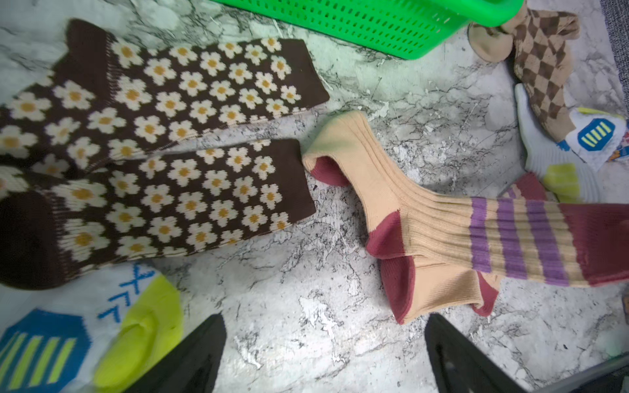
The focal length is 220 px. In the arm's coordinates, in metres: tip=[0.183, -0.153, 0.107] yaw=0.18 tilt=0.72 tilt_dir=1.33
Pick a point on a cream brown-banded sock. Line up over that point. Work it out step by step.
Cream brown-banded sock: at (547, 242)
Spot straight below the gripper: (282, 284)
Offset right in the picture ≈ 0.203 m
Offset up in the picture ≈ 0.032 m
Picture right, in the arm's axes = (cos(yaw), sin(yaw)) = (cos(0.18), sin(0.18)) = (0.984, 0.179)
Picture up, in the arm's axes = (-sin(yaw), cos(yaw)) = (-0.179, 0.984)
Move = offset right · picture right + offset up · picture up = 0.203 · (0.984, 0.179) + 0.032 · (-0.179, 0.984) = (0.194, 0.068) m
New position = tip + move = (0.183, -0.153) + (0.194, 0.068) = (0.377, -0.085) m
Length of the move = √(0.194² + 0.068²) = 0.206 m
Lined up already (within 0.02 m)? 0.206 ≥ 0.02, so no
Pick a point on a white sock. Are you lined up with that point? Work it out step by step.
White sock: at (568, 177)
Spot straight below the gripper: (282, 284)
Offset right in the picture ≈ 0.383 m
Offset up in the picture ≈ 0.113 m
Picture right, in the arm's axes = (cos(yaw), sin(yaw)) = (cos(0.18), sin(0.18)) = (0.984, 0.179)
Picture up, in the arm's axes = (-sin(yaw), cos(yaw)) = (-0.179, 0.984)
Move = offset right · picture right + offset up · picture up = 0.383 · (0.984, 0.179) + 0.113 · (-0.179, 0.984) = (0.357, 0.180) m
New position = tip + move = (0.183, -0.153) + (0.357, 0.180) = (0.540, 0.027) m
Length of the move = √(0.357² + 0.180²) = 0.400 m
Lined up (within 0.02 m)? 0.400 ≥ 0.02, so no
